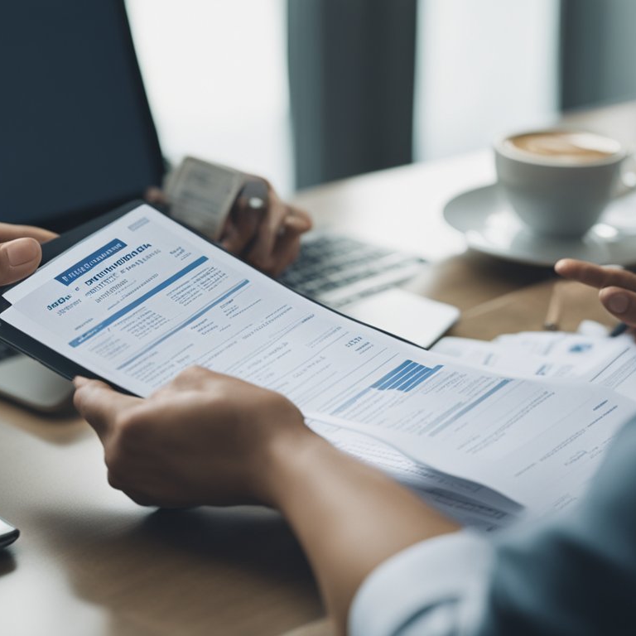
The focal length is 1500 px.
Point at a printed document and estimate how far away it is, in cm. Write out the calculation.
Pixel: (312, 361)
Edges: (40, 272), (597, 459)
Size in pixels = √((597 − 40)² + (459 − 272)²) = 588 px
Real size ≈ 27.1 cm
Depth = focal length × real size / size in pixels = 1500 × 27.1 / 588 = 69.1 cm
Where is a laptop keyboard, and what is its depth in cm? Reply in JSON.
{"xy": [310, 274], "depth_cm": 90.7}
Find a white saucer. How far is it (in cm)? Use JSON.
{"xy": [599, 246], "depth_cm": 91.9}
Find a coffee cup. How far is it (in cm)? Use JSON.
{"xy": [565, 177], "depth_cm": 89.4}
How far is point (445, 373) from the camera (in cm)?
68.8
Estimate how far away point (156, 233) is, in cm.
75.1
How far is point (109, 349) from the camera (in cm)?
69.4
